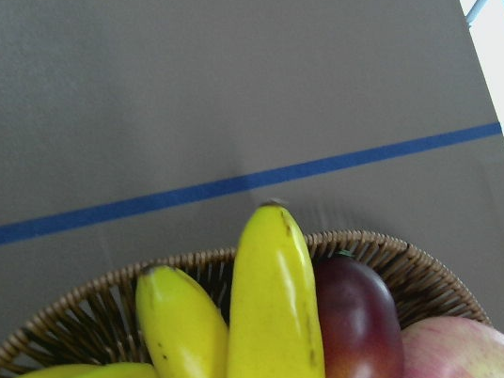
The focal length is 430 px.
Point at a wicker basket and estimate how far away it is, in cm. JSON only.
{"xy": [88, 327], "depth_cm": 21.8}
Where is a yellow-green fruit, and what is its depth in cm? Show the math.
Position in the image: (276, 374)
Opposite edges: (230, 312), (317, 312)
Span in pixels = 317 − 230 = 87 px
True span ≈ 3.6 cm
Depth = focal length × true span / span in pixels = 430 × 3.6 / 87 = 17.8 cm
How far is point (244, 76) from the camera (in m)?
0.292
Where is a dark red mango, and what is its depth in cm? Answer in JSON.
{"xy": [355, 304], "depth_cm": 20.9}
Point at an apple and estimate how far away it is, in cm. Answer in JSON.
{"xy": [466, 372], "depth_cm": 20.9}
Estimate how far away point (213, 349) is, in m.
0.185
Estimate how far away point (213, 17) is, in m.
0.292
